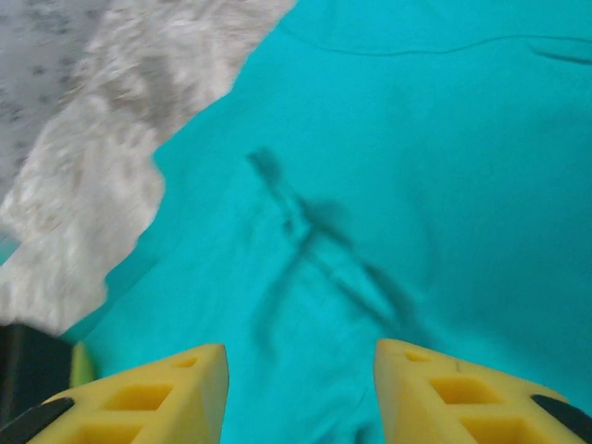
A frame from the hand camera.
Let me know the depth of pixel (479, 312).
14.2 centimeters.
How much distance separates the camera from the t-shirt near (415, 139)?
17.3 centimeters.
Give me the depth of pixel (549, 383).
12.6 centimeters.
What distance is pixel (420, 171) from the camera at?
16.8 centimeters.
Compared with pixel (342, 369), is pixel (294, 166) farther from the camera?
Yes.
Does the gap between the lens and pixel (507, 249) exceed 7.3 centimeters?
Yes.
